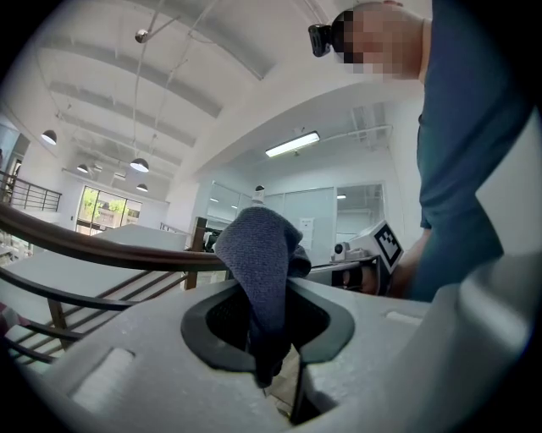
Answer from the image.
spatial distance the spot at pixel (x=190, y=282) to the cloth at (x=259, y=271): 212 cm
which farther the cloth at (x=259, y=271) or the spot at pixel (x=277, y=139): The spot at pixel (x=277, y=139)
the spot at pixel (x=190, y=282) range from camera: 158 cm
depth reading for the spot at pixel (x=216, y=137): 197 cm
estimated 3D distance, the spot at pixel (x=241, y=139) to the spot at pixel (x=277, y=139): 170 cm
more distant: the spot at pixel (x=309, y=249) or the spot at pixel (x=173, y=169): The spot at pixel (x=173, y=169)
the spot at pixel (x=208, y=200) behind the spot at pixel (x=241, y=139) (depth): 160 cm
